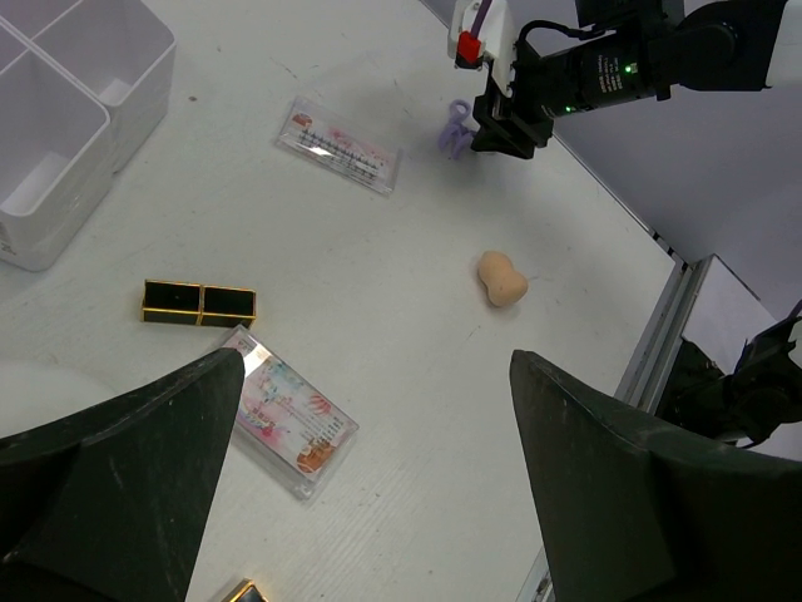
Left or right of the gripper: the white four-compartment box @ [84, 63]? I'm going with left.
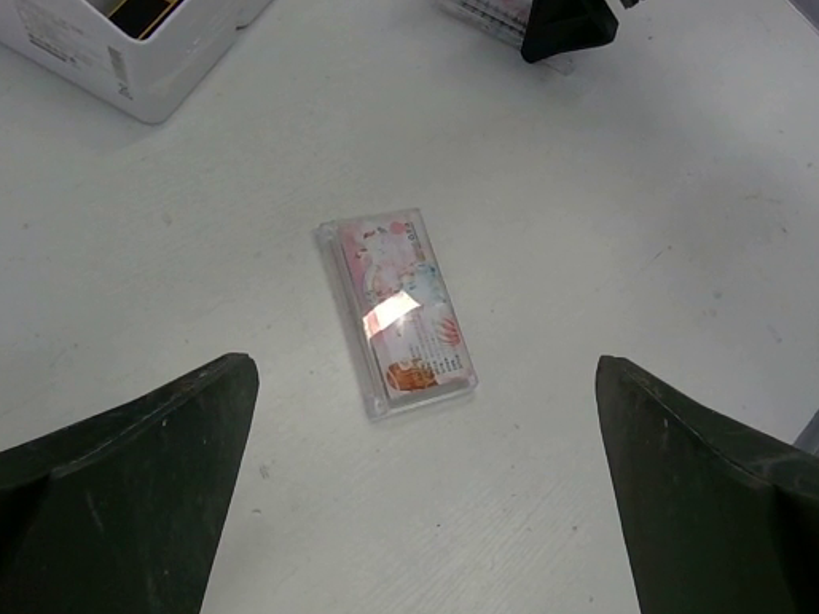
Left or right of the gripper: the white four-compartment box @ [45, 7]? I'm going with left.
